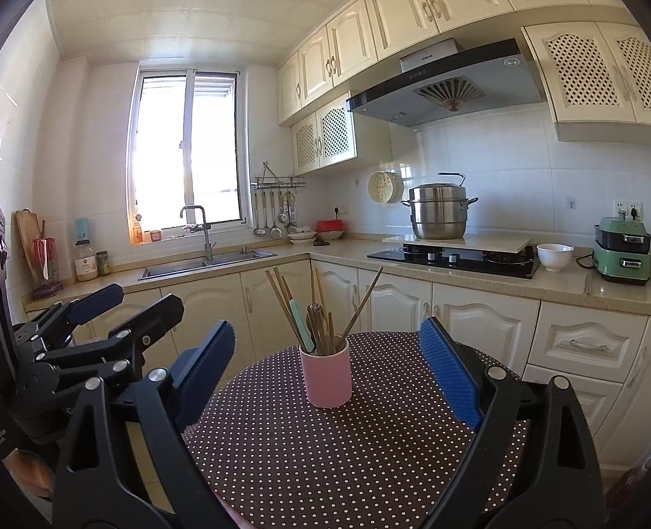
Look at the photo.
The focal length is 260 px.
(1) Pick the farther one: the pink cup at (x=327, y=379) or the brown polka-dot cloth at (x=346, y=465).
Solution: the pink cup
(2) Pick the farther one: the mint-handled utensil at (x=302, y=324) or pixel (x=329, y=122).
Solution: pixel (x=329, y=122)
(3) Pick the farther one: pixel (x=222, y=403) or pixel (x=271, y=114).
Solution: pixel (x=271, y=114)
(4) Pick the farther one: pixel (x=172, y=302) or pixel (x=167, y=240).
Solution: pixel (x=167, y=240)
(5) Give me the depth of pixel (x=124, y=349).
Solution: 9 cm
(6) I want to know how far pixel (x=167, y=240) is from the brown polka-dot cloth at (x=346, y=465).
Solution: 172 cm
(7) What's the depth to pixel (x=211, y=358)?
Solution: 9 cm
